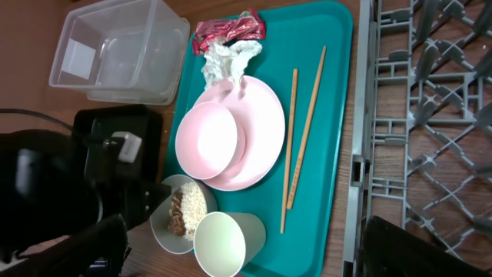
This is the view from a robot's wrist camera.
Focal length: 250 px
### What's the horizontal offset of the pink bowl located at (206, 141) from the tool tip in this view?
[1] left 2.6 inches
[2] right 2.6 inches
1

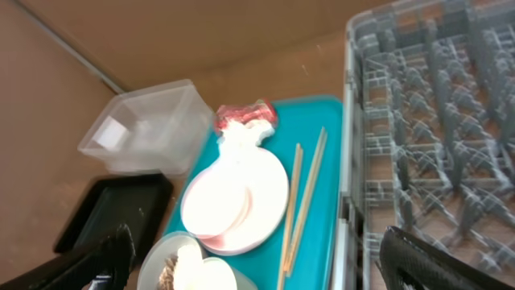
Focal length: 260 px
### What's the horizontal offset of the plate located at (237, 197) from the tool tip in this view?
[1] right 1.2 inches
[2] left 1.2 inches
2

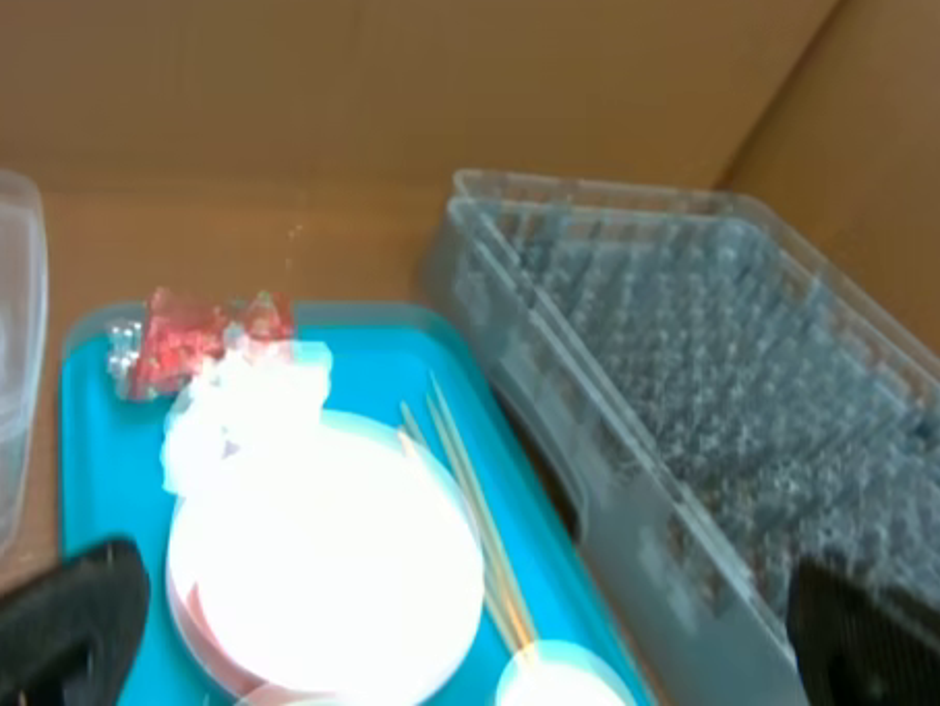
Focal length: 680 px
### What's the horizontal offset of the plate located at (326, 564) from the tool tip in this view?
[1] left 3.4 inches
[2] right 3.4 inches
1

